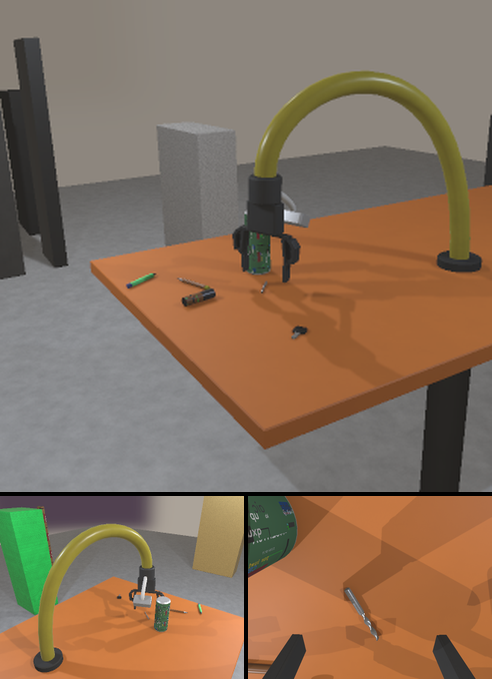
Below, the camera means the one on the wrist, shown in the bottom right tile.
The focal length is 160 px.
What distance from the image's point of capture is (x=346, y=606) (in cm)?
13.3

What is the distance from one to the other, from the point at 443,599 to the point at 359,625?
73 mm

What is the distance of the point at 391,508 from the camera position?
10.0 cm

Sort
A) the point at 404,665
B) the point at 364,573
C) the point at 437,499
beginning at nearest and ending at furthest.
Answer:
the point at 437,499 → the point at 364,573 → the point at 404,665

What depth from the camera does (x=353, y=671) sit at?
0.169 m

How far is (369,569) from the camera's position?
118 millimetres

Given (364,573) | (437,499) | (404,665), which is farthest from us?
(404,665)

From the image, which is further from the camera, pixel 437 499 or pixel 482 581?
pixel 482 581

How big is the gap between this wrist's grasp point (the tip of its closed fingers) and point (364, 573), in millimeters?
50

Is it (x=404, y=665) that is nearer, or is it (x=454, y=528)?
(x=454, y=528)

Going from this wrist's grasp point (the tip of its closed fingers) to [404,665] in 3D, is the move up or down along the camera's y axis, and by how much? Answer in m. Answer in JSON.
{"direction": "down", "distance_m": 0.040}

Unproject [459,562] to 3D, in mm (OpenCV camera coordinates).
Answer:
(63, -18, 114)

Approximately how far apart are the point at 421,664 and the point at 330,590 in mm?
117

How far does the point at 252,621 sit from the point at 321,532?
0.344 feet

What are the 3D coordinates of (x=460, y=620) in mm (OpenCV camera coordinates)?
(76, 28, 136)

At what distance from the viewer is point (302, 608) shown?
0.445 ft

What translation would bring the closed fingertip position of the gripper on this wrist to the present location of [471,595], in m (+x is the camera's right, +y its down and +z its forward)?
(0.079, -0.032, 0.014)

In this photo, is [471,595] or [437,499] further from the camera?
[471,595]

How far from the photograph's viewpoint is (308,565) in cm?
11.8

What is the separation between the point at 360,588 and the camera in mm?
125

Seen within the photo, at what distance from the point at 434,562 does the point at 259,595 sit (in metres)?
0.138

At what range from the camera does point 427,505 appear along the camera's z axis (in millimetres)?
99

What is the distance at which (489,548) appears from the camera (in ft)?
0.358

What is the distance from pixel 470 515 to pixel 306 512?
4.04 inches

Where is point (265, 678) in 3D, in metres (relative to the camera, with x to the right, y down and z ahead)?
(-0.052, 0.045, 0.080)
